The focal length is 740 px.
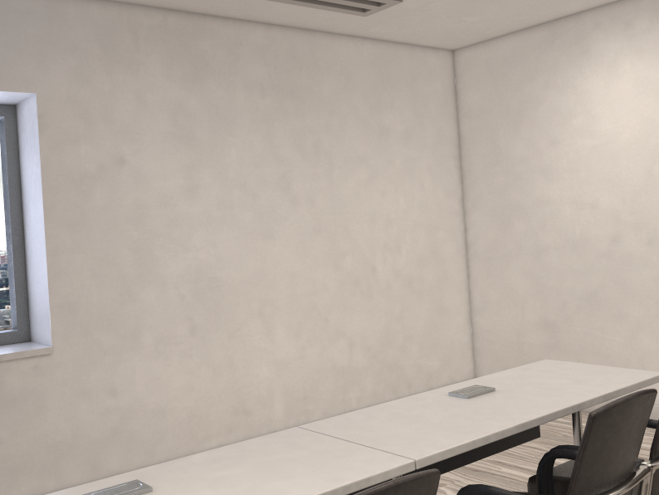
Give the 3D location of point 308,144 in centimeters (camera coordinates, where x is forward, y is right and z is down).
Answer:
(528, -15, -74)

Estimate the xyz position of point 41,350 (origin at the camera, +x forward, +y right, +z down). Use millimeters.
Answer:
(4021, -1594, 571)

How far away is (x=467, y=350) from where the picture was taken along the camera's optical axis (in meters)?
6.34

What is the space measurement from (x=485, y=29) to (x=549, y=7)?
58cm

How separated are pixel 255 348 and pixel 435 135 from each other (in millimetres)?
2432

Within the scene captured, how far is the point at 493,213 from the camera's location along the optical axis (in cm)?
612

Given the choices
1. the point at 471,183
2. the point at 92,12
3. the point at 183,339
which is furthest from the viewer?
the point at 471,183

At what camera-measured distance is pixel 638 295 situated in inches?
206

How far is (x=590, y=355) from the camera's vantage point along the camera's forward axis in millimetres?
5546

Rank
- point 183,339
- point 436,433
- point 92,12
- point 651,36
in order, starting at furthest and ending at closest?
point 651,36 > point 183,339 > point 92,12 > point 436,433

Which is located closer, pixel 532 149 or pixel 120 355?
pixel 120 355

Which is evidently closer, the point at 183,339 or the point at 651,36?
the point at 183,339

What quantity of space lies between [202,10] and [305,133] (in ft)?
3.71

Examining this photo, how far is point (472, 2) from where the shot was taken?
4955 mm

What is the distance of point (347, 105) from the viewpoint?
5.53 metres

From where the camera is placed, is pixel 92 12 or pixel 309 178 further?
pixel 309 178

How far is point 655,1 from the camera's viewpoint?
4.98 meters

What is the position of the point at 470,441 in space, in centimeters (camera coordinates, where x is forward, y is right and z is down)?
(236, 44, 61)

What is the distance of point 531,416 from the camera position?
8.53 ft

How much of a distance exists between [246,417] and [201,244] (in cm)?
119

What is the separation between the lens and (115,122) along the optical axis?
14.2ft

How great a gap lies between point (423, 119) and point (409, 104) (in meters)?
0.19

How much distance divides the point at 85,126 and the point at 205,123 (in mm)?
813
